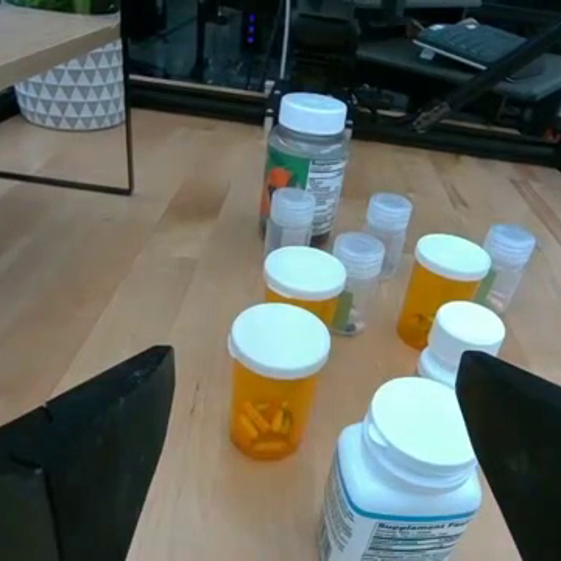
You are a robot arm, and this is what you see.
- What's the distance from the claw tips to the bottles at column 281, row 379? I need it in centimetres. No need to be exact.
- 12cm
